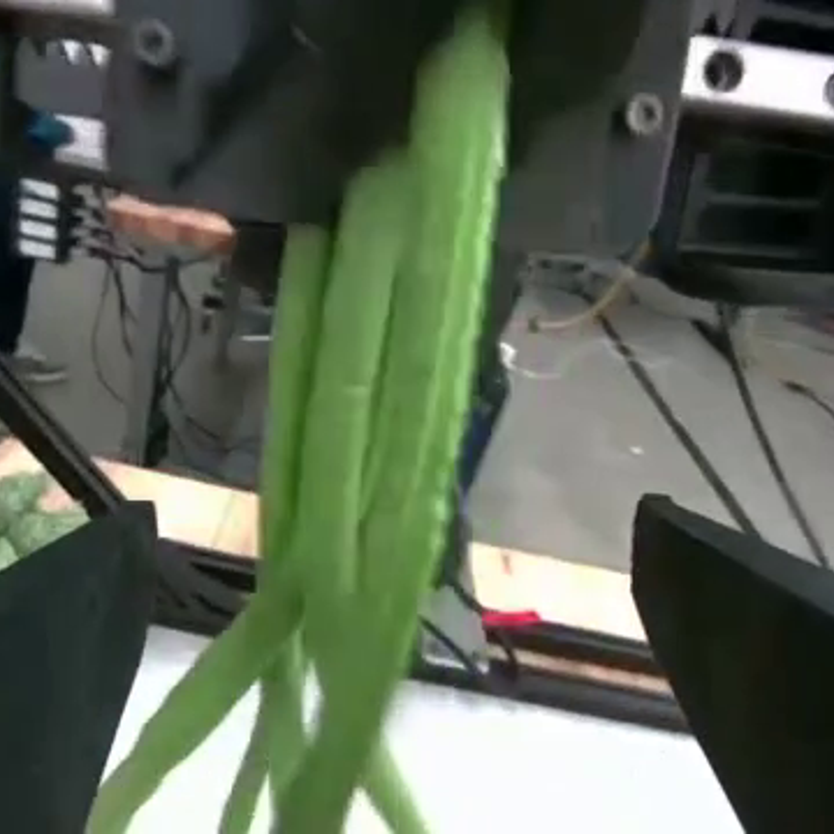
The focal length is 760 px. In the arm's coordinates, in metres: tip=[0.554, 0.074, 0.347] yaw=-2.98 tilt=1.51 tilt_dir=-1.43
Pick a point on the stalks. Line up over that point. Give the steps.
Stalks: at (378, 394)
Going straight down, the gripper lands at: (409, 539)
Offset right in the image ≈ -0.012 m
Offset up in the image ≈ -0.016 m, after correcting for the viewing angle (in raw pixels, the point is above the landing spot)
Image right, in the arm's axes = (cos(yaw), sin(yaw)) = (cos(-2.98), sin(-2.98)) = (-0.987, -0.161)
Image up, in the arm's axes = (-sin(yaw), cos(yaw)) = (0.161, -0.987)
Move = offset right × image right + offset up × image up = -0.012 × (-0.987, -0.161) + (-0.016) × (0.161, -0.987) = (0.009, 0.018) m
Goal = tip + move = (0.554, 0.074) + (0.009, 0.018) = (0.563, 0.092) m
Length of the move = √(0.009² + 0.018²) = 0.02012 m
Lined up to begin with (within 0.02 m)? 0.02012 ≥ 0.02, so no
